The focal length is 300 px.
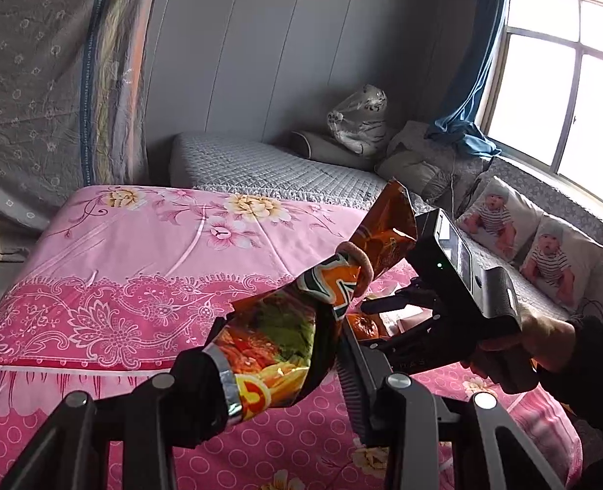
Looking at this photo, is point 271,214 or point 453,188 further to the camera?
point 453,188

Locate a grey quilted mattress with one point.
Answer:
(263, 164)

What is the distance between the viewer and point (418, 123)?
207.2cm

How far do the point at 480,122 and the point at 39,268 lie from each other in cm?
266.2

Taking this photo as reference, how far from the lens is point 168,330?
0.882 feet

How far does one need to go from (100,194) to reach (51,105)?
0.907 meters

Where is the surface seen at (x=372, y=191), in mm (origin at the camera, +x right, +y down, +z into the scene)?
(382, -286, 1561)

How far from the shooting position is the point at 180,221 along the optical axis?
18.08 inches

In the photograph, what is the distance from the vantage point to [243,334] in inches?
3.56

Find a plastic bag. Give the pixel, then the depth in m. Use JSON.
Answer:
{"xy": [359, 120], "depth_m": 1.913}

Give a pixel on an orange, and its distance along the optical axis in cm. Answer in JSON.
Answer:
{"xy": [363, 326], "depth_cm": 32.5}

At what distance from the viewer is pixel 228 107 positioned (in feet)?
5.685

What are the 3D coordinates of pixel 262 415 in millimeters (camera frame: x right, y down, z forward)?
(-30, 139, 216)

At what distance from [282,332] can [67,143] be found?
1389mm

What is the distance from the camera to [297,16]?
5.142 feet

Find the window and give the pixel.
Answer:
(567, 86)

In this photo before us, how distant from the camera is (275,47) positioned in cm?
163.8

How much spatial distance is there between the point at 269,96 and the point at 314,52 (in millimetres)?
461

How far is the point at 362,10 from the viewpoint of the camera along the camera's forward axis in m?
1.705

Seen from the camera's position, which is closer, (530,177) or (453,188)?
(530,177)
